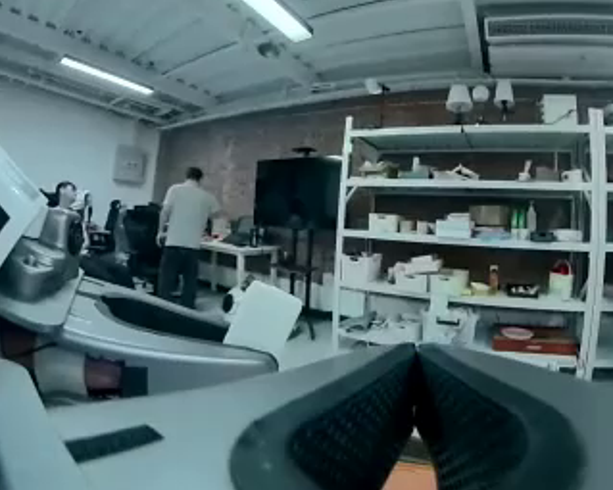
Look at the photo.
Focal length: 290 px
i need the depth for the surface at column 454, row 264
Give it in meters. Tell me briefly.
It's roughly 2.41 m from the lens.

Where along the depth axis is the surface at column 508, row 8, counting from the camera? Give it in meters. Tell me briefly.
About 1.40 m from the camera.

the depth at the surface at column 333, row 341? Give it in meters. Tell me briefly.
Depth: 2.58 m.

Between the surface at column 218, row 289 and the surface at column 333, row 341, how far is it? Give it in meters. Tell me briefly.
~2.31 m

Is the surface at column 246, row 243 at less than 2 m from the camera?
no

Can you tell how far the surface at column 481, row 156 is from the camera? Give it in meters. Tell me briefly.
Somewhere near 2.24 m.

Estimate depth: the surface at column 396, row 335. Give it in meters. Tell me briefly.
It's 2.23 m away.

